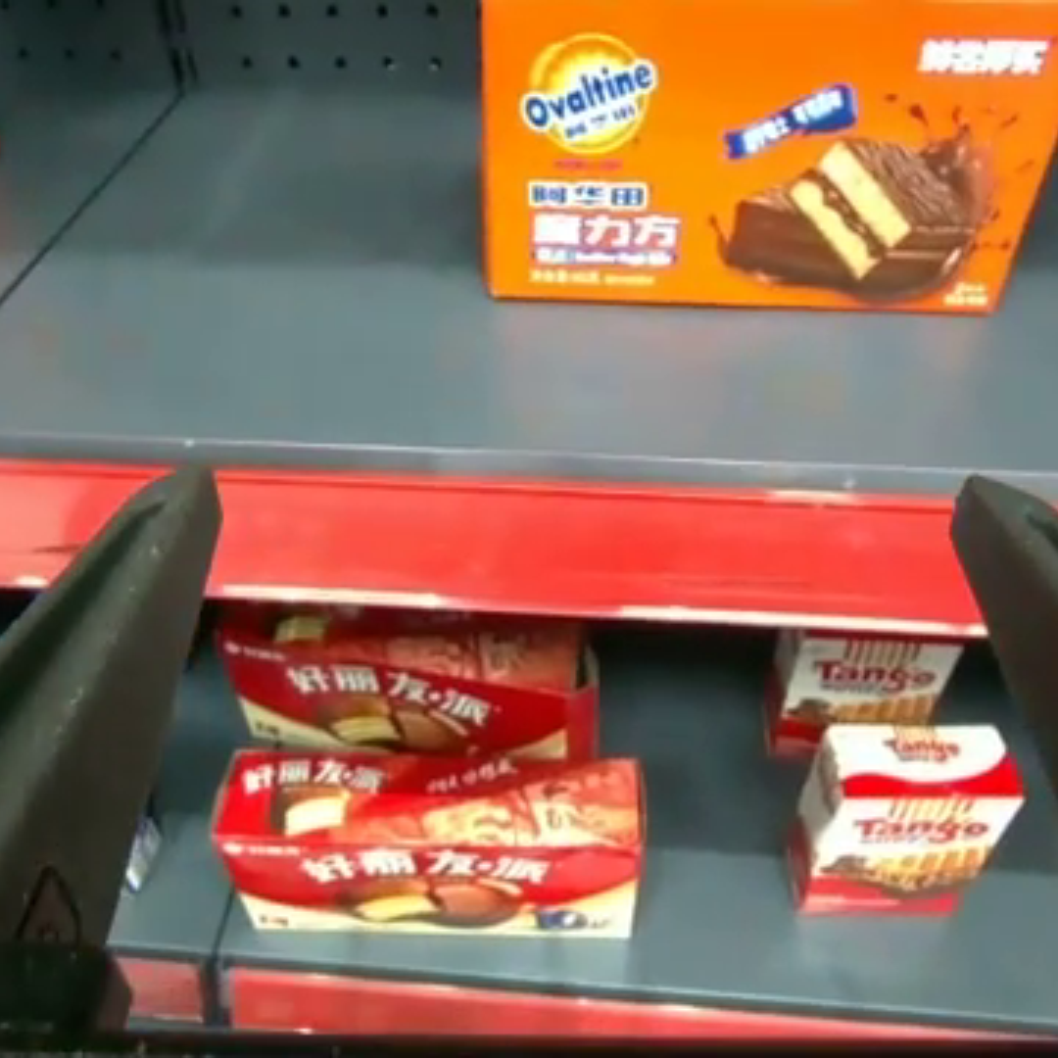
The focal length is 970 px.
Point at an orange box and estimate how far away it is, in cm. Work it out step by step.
Position in the image: (780, 151)
Endpoints: (486, 157), (1050, 157)
Size in the image = 1050 - 486 = 564 px
Real size ≈ 17.5 cm
Distance from the camera = focal length * real size / size in the image = 970 * 17.5 / 564 = 30.1 cm
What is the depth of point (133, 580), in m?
0.099
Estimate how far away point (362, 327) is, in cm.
34.4
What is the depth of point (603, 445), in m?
0.288
